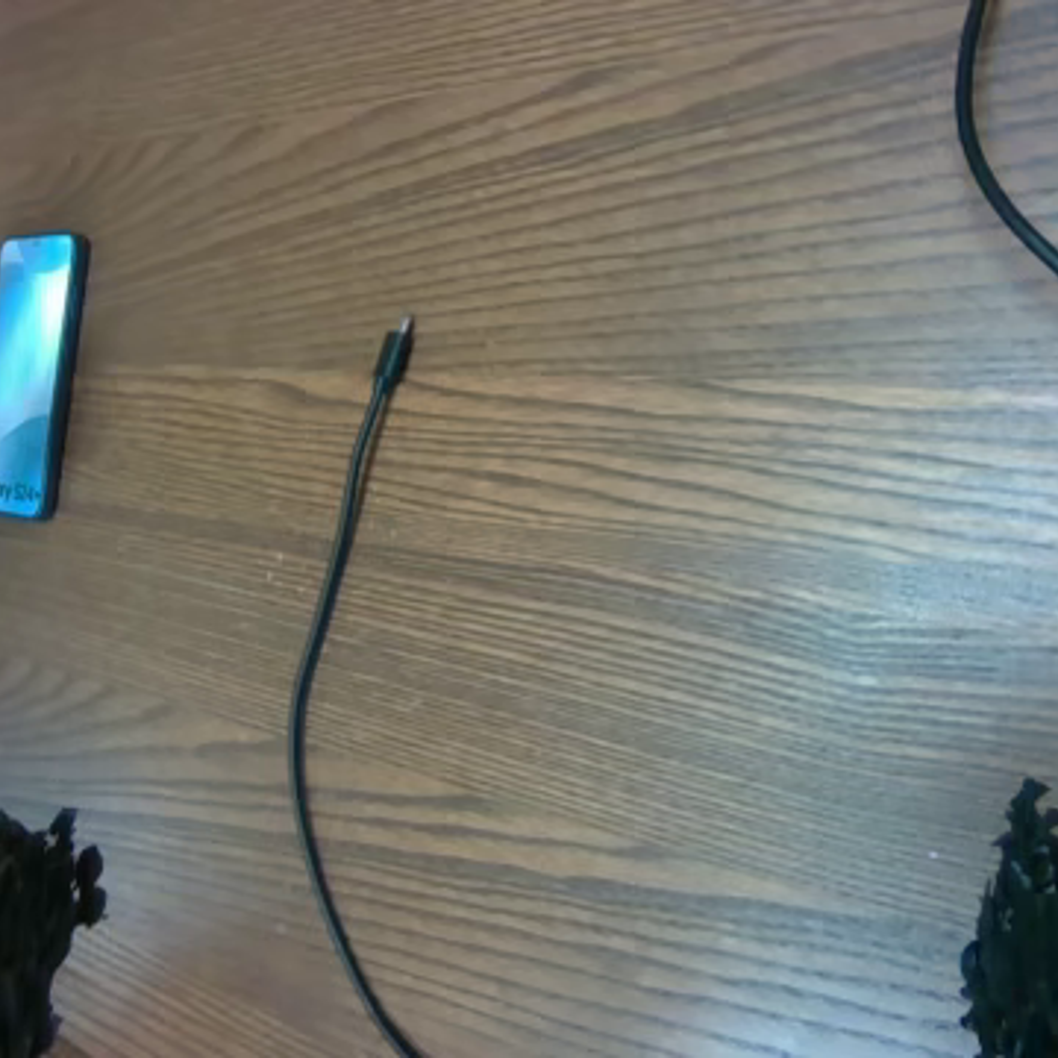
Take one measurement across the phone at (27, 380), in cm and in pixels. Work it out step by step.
Actual size: about 15.9 cm
Edge pixels: (10, 516), (46, 233)
Apparent size = sqrt((46 - 10)^2 + (516 - 233)^2) = 285 px
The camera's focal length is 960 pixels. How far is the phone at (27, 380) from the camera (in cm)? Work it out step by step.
Distance from the camera = focal length * actual size / apparent size = 960 * 15.9 / 285 = 53.6 cm
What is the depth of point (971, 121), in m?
0.283
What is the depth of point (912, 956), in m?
0.289
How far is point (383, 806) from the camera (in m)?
0.393
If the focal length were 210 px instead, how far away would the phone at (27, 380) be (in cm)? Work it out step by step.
Distance from the camera = focal length * actual size / apparent size = 210 * 15.9 / 285 = 11.7 cm
